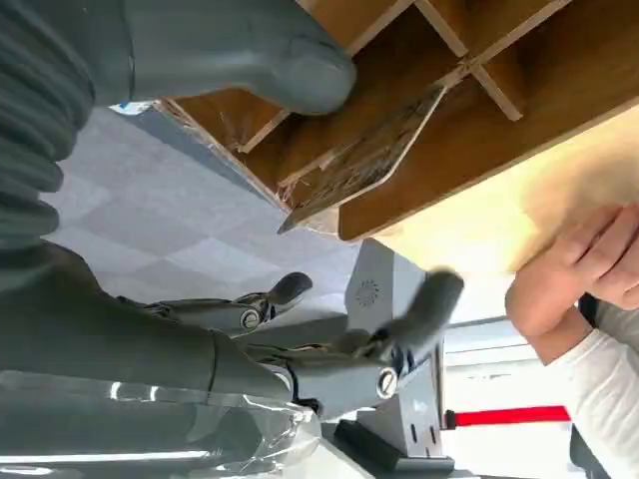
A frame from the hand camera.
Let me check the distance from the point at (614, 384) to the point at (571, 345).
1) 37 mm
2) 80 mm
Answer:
2
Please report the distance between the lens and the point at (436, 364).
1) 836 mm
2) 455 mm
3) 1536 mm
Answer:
3
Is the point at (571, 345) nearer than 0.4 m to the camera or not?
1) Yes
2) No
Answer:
2
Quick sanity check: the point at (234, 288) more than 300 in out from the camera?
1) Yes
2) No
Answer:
2
